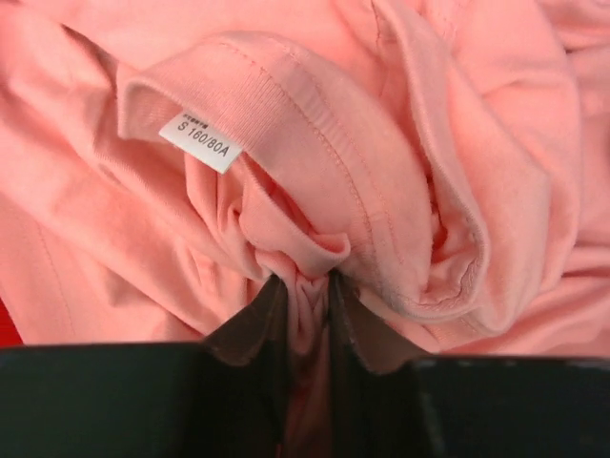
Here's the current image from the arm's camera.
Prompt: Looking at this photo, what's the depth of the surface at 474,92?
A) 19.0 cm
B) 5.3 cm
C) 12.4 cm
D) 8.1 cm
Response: C

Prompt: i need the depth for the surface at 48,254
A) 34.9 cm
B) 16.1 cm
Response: B

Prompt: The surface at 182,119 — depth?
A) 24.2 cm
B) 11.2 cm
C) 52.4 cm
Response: B

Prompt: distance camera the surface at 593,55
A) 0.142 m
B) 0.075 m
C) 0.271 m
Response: A

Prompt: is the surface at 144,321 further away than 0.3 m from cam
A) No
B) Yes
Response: A

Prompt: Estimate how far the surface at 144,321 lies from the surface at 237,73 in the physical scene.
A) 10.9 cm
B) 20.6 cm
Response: A

